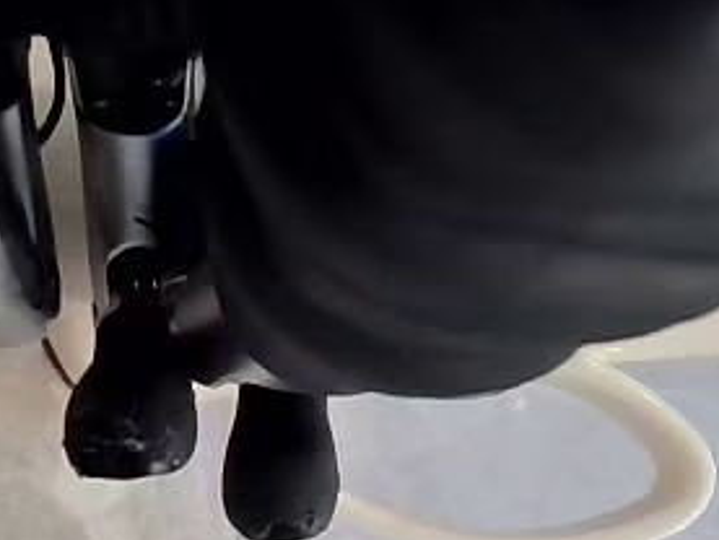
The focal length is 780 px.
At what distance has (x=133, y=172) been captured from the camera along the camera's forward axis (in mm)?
104

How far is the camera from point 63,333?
0.150 meters

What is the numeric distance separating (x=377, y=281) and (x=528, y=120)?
17 millimetres

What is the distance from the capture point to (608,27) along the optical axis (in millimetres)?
47

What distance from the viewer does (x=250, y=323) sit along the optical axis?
0.074 metres

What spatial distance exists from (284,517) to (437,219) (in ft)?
0.228

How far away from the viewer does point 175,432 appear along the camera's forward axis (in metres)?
0.105

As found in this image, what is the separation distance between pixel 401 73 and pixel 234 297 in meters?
0.029

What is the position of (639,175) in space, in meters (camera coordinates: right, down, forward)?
(0.017, -0.005, 0.053)

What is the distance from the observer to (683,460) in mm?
159

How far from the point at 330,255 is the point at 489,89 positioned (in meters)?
0.017

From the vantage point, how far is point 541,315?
65 mm

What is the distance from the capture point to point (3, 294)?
98 millimetres

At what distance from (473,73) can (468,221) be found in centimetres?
1.0

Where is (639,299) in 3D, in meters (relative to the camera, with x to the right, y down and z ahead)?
(0.022, 0.003, 0.067)

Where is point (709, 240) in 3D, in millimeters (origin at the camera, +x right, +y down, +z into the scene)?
(25, -2, 63)

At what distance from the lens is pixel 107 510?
0.574 ft
